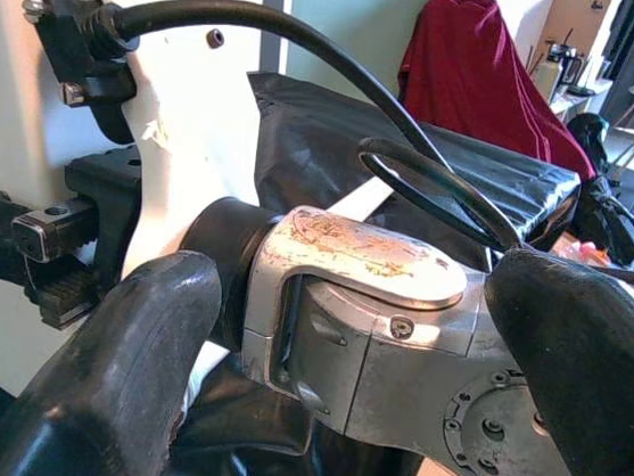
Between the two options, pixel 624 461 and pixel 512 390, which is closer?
pixel 624 461

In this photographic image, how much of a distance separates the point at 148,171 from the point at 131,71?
0.086 feet

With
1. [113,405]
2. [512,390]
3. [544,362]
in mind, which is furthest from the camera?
[512,390]

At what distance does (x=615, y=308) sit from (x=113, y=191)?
0.126 metres

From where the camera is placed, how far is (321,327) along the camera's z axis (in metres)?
0.121

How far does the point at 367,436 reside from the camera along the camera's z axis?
0.418 feet

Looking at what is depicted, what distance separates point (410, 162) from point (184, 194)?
7.2 centimetres

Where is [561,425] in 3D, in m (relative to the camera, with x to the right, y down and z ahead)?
(0.041, 0.031, 0.076)

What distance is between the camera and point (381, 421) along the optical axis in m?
0.123

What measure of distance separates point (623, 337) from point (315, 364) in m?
0.078

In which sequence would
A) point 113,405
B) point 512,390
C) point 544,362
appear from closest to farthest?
point 113,405 < point 544,362 < point 512,390

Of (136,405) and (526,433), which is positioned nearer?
(136,405)

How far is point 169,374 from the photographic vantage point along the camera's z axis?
73 millimetres

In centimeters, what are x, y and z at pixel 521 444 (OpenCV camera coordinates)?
(5.0, 5.1, 11.2)

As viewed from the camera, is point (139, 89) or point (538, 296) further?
point (139, 89)

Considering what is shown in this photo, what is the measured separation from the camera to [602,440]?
0.066 m

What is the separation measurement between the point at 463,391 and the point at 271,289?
0.054m

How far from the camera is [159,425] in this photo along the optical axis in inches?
2.80

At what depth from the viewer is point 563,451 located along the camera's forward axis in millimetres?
76

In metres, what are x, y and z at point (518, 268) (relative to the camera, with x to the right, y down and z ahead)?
(0.039, 0.006, 0.090)

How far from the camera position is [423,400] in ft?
0.380

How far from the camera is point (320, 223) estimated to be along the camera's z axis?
0.423 feet

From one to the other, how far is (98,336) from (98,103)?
0.272ft
